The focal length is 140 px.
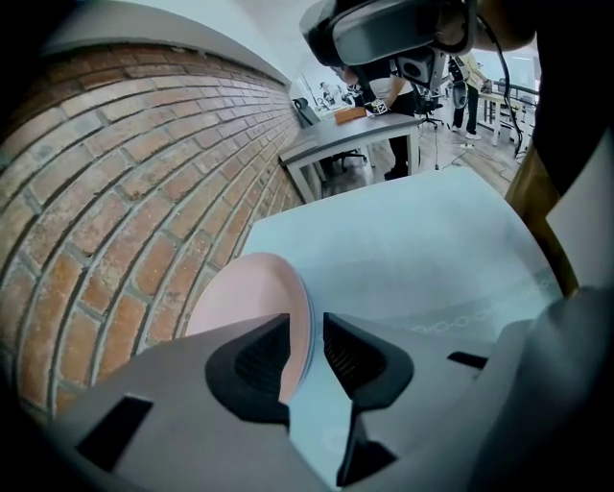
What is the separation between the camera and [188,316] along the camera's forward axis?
227 millimetres

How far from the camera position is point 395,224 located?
227mm

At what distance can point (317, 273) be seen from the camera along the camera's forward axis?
0.238 metres

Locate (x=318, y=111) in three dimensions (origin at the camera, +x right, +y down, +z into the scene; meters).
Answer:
(0.230, -2.519, 2.202)

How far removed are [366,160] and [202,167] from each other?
2.327m

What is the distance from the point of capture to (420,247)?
0.185 m

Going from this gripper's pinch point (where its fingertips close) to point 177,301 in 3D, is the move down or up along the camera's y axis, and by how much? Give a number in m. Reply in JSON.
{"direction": "down", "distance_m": 0.056}

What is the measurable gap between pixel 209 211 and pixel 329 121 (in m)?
1.569

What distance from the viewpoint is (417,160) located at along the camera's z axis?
2.304ft

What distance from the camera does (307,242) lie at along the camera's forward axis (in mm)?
292

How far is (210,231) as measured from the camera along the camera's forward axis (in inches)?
12.80

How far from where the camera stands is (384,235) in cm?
22.5

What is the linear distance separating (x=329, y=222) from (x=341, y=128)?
95.9cm

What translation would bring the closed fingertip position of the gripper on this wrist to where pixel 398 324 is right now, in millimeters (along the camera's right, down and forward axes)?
(102, 42, 34)

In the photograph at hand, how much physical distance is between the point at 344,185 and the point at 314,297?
186.1cm

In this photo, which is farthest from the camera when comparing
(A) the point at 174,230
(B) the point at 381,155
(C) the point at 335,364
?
(B) the point at 381,155

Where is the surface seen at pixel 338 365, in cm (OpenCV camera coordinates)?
(2.0, 7.5, 7.4)

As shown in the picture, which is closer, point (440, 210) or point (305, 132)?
point (440, 210)

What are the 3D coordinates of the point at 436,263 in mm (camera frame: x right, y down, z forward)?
(179, 27, 161)

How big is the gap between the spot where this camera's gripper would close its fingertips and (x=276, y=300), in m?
0.121

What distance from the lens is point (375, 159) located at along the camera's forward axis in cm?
190.5

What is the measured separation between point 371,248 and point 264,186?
0.535m

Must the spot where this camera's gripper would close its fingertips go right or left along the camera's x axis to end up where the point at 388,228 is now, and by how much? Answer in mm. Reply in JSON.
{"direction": "right", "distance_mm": 133}

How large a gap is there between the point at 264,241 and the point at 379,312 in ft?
0.963

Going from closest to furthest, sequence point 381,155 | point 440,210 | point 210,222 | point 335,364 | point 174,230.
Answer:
point 335,364, point 440,210, point 174,230, point 210,222, point 381,155

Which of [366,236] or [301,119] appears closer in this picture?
[366,236]

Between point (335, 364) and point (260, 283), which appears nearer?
point (335, 364)
